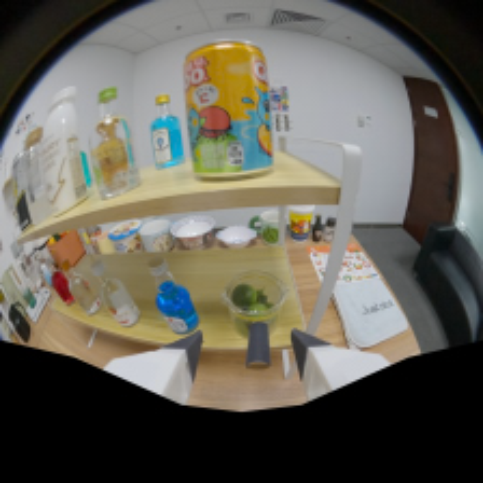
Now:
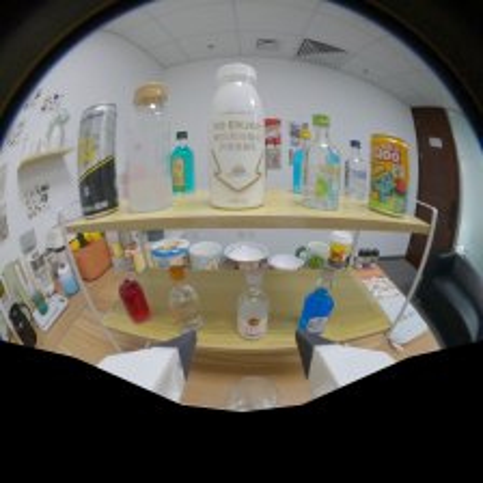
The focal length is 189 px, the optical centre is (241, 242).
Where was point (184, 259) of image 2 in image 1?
[137, 240]
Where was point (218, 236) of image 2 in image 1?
hidden
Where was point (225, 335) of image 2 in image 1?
[110, 318]
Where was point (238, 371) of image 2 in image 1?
hidden
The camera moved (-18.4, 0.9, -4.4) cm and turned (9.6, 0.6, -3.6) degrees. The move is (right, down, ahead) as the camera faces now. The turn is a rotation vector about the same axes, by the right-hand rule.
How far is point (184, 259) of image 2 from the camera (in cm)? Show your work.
In image 1: (137, 240)
Lens distortion: too large to triangulate
Depth by eye ~ 63.6 cm
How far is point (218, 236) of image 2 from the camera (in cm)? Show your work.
In image 1: hidden, so can't triangulate
Depth by eye ~ 213.9 cm
